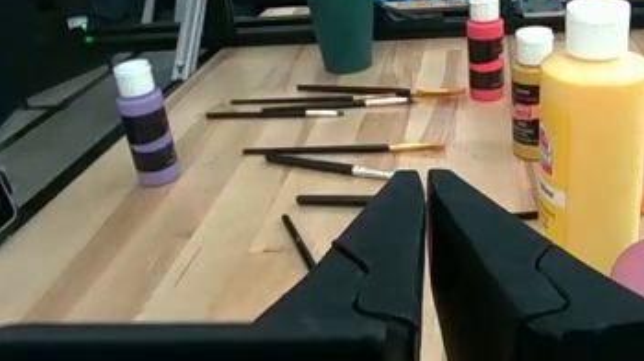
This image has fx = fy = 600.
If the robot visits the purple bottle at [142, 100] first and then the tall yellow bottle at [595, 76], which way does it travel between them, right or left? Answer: Right.
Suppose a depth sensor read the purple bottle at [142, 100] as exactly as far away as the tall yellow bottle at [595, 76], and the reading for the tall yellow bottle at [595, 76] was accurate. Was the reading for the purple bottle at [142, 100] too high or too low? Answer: Too low.
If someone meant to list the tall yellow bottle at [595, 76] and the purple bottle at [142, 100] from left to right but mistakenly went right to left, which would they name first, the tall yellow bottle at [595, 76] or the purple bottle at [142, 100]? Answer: The tall yellow bottle.
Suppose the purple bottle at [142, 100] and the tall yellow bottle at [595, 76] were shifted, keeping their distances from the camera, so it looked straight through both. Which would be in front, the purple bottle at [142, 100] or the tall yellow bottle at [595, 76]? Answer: The tall yellow bottle.
